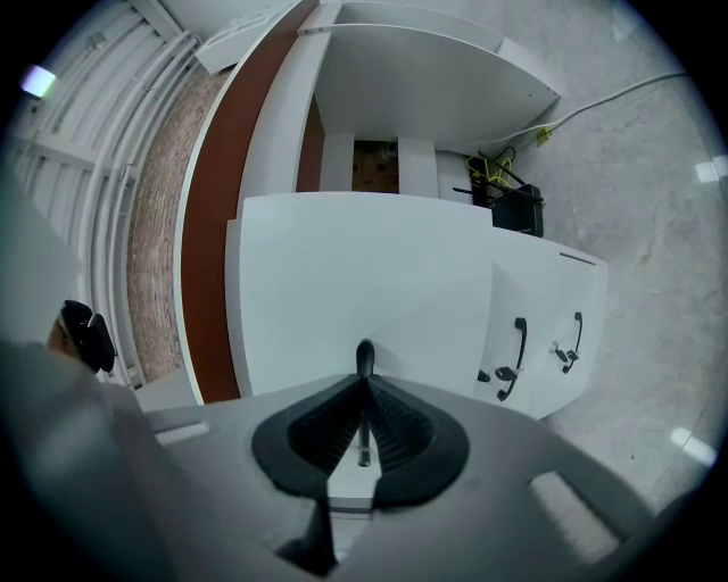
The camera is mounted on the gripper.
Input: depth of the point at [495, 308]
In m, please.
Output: 0.177 metres.
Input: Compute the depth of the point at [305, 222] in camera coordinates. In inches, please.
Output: 4.2 inches.
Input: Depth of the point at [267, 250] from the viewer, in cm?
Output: 10.8 centimetres.
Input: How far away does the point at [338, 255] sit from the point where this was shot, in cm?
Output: 10.9 centimetres.
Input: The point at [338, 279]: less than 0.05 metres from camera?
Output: No.
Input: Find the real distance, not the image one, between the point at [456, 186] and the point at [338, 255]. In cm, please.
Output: 80.7 centimetres.
